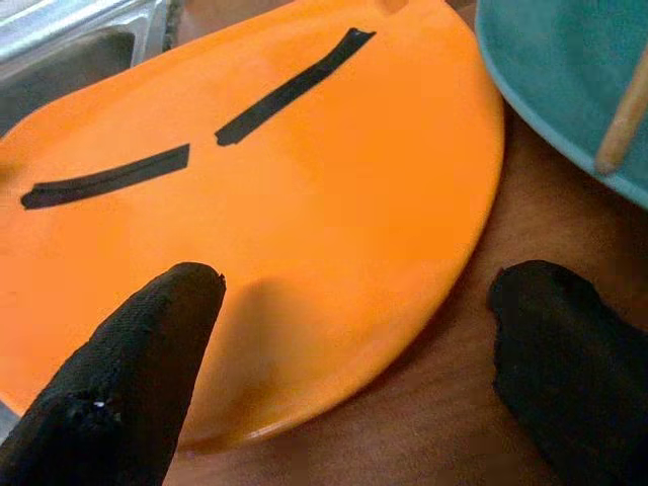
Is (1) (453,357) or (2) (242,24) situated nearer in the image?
(1) (453,357)

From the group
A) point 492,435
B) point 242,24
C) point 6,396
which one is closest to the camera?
point 492,435

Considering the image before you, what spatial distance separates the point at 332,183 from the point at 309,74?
0.069 m

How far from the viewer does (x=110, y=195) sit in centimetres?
17.4

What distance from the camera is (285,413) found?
0.093 m

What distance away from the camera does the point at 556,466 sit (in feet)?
0.235

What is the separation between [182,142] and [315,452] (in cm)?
13.9

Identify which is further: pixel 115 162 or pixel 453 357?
pixel 115 162

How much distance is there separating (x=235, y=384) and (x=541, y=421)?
6.8cm

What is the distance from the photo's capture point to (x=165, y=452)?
0.232ft

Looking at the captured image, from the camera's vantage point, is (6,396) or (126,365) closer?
(126,365)

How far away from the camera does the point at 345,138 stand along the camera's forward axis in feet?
0.477

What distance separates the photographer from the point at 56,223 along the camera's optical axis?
17.2 cm

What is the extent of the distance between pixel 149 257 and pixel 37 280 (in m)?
0.046

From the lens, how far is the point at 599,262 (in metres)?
0.101

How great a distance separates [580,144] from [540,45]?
0.050 m

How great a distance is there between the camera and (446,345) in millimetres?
101

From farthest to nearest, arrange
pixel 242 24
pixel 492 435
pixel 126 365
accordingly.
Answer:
pixel 242 24, pixel 492 435, pixel 126 365

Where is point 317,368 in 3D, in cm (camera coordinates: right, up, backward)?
(-0.2, -3.1, -9.8)

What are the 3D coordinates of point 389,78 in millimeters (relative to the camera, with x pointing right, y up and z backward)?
(25, 61, -155)

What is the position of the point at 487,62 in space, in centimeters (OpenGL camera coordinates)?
(4.5, 4.9, -11.3)

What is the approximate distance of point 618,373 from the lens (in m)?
0.061

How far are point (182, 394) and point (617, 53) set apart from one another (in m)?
0.146
